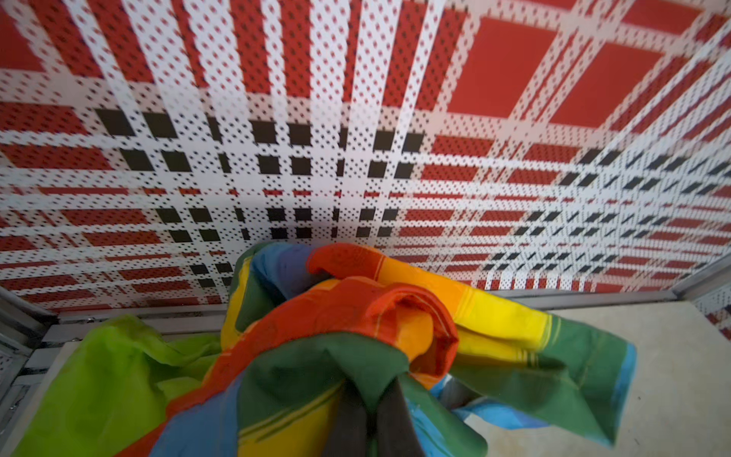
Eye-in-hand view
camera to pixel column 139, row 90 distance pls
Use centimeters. It's roughly 18.9 cm from the lens.
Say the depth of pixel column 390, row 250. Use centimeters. Around 39.5 cm.
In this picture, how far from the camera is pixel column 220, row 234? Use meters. It's about 0.312 m away.
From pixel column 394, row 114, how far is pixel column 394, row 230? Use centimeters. It comes to 16.4 cm.
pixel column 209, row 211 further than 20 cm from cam yes
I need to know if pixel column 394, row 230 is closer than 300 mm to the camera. no
